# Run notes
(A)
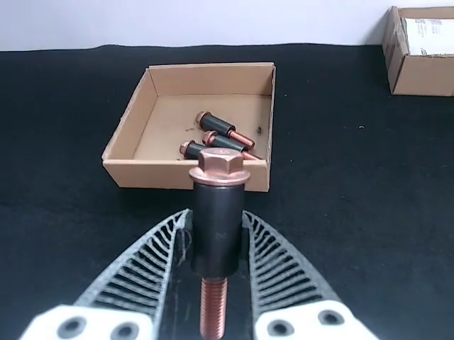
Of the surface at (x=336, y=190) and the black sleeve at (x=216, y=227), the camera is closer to the black sleeve at (x=216, y=227).
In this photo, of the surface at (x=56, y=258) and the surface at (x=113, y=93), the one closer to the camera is the surface at (x=56, y=258).
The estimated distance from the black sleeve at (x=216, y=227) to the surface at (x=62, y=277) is 0.230 meters.
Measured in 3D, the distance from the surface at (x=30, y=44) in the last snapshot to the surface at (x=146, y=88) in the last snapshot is 0.296 meters.
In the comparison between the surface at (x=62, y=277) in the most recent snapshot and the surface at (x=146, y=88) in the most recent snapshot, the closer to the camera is the surface at (x=62, y=277) in the most recent snapshot.
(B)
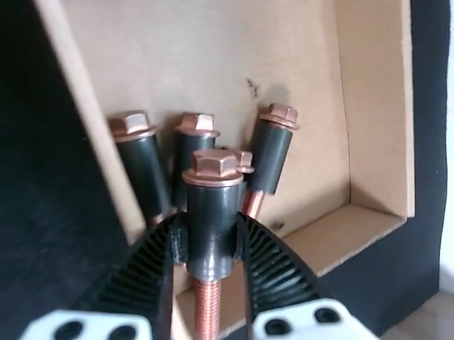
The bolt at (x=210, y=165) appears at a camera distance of 0.115 meters.
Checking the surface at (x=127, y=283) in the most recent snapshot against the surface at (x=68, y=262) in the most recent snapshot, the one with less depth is the surface at (x=127, y=283) in the most recent snapshot.
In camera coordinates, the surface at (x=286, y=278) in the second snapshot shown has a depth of 0.092 meters.
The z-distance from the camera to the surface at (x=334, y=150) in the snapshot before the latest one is 0.333 meters.
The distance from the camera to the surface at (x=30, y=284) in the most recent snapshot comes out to 0.144 meters.
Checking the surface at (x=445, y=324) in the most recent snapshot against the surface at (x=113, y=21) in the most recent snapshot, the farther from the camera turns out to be the surface at (x=445, y=324) in the most recent snapshot.
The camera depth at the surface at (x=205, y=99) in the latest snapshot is 0.168 meters.
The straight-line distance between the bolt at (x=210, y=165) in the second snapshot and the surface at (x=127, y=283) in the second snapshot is 0.047 meters.
